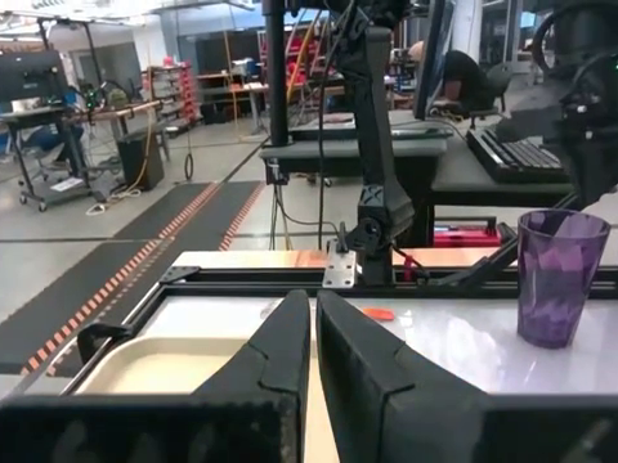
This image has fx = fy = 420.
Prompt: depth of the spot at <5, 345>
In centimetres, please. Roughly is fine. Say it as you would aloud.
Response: One hundred ninety-three centimetres.

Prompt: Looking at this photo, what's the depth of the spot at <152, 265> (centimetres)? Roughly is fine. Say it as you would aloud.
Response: Two hundred sixty-four centimetres.

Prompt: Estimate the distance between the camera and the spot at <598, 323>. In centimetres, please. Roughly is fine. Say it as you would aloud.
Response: Sixty-five centimetres.

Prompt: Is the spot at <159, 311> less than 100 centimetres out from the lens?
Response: Yep.

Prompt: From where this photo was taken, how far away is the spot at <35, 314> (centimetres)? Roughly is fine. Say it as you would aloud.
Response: Two hundred seventeen centimetres.

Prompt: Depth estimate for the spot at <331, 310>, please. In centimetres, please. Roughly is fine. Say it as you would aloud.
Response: Nine centimetres.

